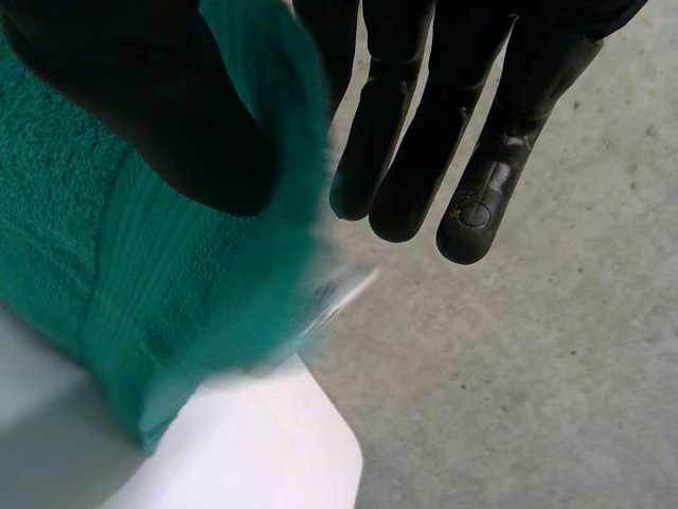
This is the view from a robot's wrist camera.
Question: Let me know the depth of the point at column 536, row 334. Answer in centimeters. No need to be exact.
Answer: Approximately 66 centimeters.

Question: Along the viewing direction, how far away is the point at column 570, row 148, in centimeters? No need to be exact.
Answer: Maybe 62 centimeters.

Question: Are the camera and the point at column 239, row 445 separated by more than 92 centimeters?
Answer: no

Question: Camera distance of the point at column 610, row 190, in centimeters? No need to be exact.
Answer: Roughly 61 centimeters.

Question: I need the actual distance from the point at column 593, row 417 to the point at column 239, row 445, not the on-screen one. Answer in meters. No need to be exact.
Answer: My estimate is 0.55 meters.

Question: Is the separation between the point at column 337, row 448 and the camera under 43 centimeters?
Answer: no

